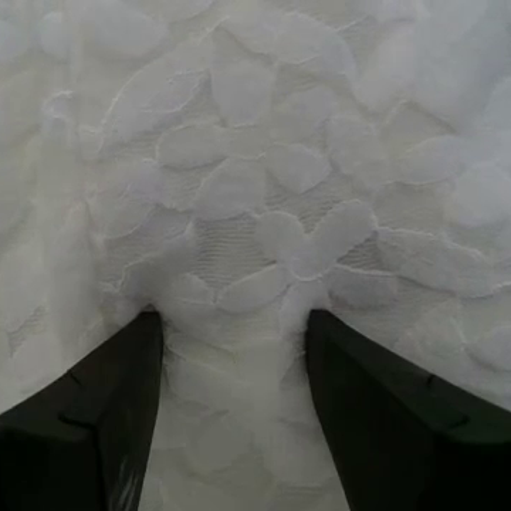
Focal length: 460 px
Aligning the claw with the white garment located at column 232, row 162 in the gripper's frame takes 0 cm to the left and 4 cm up.
